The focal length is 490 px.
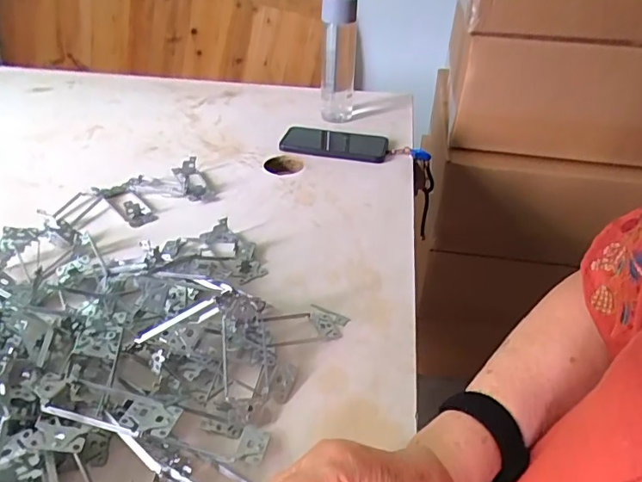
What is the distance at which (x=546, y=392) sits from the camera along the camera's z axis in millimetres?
335

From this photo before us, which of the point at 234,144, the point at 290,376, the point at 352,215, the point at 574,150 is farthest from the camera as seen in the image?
the point at 574,150

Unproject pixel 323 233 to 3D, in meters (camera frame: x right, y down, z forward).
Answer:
(0.003, -0.009, 0.592)

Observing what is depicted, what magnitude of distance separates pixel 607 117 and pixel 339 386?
71.6 centimetres

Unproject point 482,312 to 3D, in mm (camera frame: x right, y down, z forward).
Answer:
(398, 175, 1205)

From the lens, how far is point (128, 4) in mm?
1458

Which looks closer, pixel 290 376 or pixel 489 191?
pixel 290 376

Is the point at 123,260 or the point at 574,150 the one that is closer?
the point at 123,260

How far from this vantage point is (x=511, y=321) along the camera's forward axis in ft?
3.97

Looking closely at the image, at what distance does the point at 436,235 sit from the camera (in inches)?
40.23

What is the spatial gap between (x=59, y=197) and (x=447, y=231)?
0.71 m

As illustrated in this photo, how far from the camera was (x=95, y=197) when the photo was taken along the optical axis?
616 mm

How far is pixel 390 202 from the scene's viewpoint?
664 mm

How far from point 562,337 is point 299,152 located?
48.5 cm

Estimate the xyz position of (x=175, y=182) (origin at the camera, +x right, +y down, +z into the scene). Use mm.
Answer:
(-191, -76, 642)

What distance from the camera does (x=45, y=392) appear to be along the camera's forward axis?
0.34 m

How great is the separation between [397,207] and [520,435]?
0.37 m

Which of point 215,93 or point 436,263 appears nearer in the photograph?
point 215,93

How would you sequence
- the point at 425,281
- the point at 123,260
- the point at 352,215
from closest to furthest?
the point at 123,260
the point at 352,215
the point at 425,281

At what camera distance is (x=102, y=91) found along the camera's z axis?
872 millimetres

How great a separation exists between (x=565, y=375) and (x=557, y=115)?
0.66m

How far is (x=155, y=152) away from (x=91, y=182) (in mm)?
115

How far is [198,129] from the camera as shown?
0.80 m
